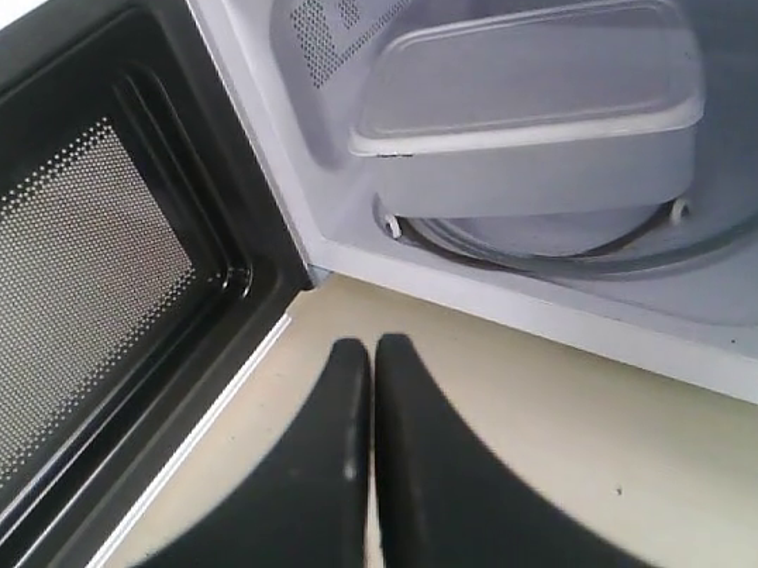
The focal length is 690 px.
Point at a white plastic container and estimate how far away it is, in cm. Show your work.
Position in the image: (564, 109)
Edge pixels: (351, 141), (703, 91)
Size in pixels = √((703 - 351)² + (141 - 91)²) = 356 px
Actual size ≈ 18.5 cm
Depth = focal length × actual size / size in pixels = 690 × 18.5 / 356 = 35.9 cm
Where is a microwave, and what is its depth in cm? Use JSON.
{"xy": [144, 174], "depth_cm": 36.0}
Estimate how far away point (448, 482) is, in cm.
7.4
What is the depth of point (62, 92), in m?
0.307
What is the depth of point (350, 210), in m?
0.460
